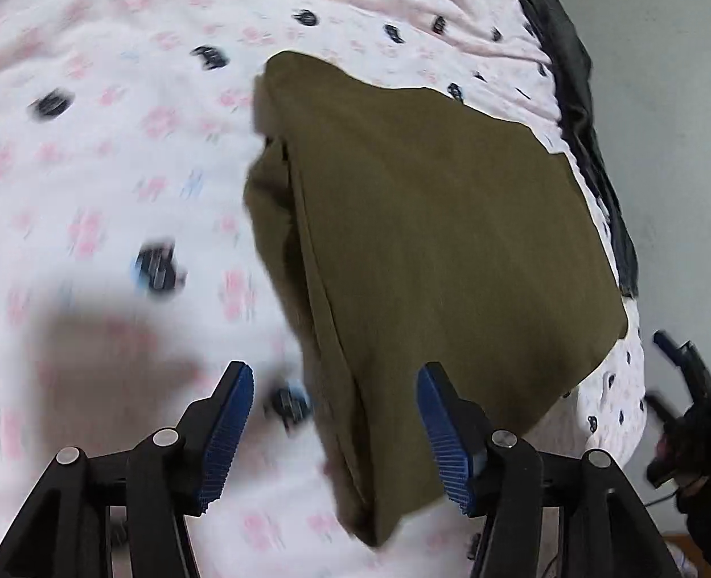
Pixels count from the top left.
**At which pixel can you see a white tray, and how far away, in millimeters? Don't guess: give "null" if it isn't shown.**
null

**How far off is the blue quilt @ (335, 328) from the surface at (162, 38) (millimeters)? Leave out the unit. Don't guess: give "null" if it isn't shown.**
null

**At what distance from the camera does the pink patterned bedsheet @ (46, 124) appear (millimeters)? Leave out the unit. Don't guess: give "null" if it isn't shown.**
142

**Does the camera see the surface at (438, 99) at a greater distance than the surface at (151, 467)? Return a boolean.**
True

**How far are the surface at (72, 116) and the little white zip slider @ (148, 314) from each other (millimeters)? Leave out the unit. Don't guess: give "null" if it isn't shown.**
null

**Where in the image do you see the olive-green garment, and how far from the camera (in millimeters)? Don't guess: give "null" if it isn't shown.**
(433, 261), 231 millimeters

